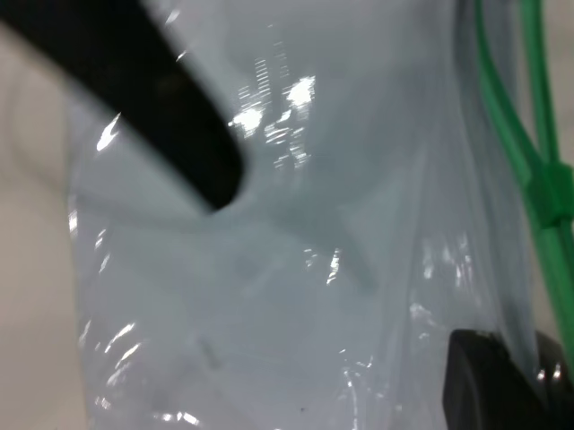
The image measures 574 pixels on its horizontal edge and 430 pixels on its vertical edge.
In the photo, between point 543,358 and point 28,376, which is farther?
point 28,376

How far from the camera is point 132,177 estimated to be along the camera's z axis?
0.252 m

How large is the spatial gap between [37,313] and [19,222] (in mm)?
47

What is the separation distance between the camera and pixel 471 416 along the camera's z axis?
0.303 feet

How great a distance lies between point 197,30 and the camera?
262 mm

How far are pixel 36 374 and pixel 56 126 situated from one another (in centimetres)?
11.9

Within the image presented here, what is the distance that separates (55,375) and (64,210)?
76mm

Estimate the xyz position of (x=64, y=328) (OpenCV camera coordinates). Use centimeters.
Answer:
(-9.8, 4.9, 24.7)

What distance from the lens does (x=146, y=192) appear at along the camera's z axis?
246mm

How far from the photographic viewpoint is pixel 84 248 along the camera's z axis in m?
0.250

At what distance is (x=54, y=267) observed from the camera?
0.256 meters

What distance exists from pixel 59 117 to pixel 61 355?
0.381ft

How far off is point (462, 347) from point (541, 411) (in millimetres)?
22

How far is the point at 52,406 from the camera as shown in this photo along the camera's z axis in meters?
0.239

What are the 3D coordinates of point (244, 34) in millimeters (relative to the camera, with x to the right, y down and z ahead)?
(-17, -86, 253)

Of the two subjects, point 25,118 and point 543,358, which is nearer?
point 543,358

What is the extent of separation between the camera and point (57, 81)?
28.0cm

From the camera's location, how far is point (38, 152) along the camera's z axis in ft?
0.897

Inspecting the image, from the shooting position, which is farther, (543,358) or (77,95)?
(77,95)

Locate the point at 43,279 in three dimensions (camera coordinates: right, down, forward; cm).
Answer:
(-11.1, 2.8, 25.6)
